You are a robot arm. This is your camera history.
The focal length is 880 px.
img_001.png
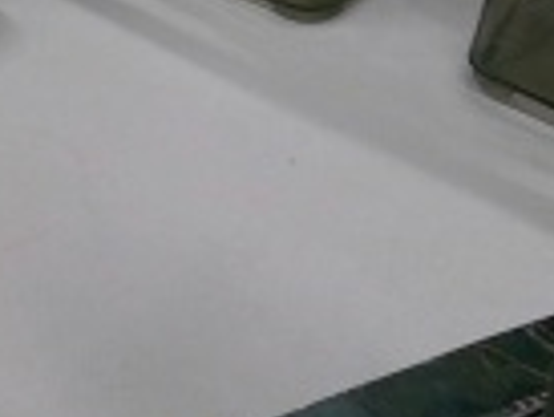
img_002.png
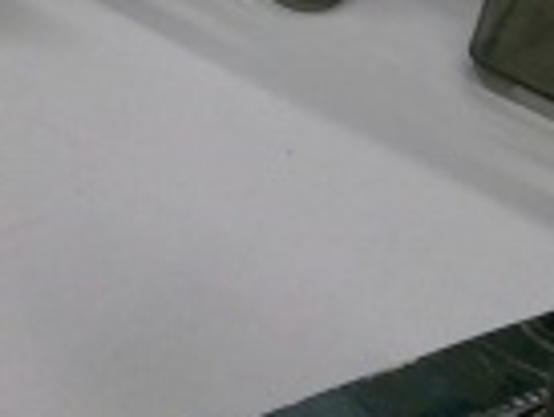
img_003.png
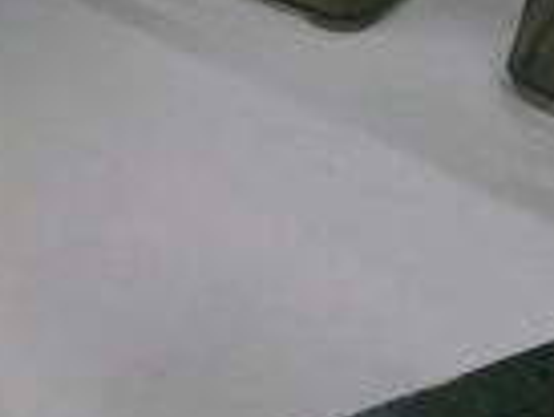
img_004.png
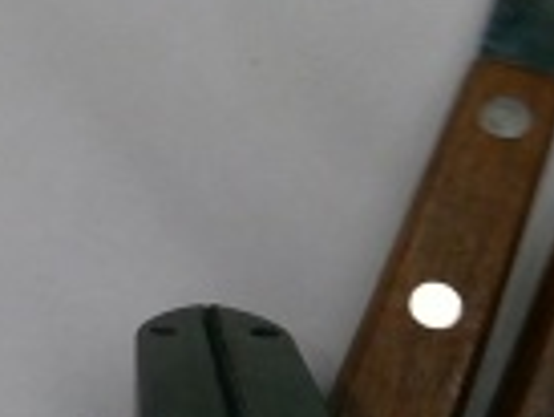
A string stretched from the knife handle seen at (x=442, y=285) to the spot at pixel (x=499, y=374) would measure 0.6 in.
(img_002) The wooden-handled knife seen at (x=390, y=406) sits 5.8 in from the camera.
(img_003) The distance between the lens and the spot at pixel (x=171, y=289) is 6.7 in.
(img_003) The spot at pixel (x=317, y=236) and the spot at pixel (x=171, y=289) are 1.3 in apart.
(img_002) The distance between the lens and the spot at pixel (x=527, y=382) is 6.1 in.
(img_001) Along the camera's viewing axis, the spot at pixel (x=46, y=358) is 6.1 in out.
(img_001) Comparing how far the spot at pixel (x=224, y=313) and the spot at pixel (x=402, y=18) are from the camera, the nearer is the spot at pixel (x=224, y=313).
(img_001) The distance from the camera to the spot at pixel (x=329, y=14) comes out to 9.5 in.
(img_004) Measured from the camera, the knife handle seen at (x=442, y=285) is 4.4 in away.
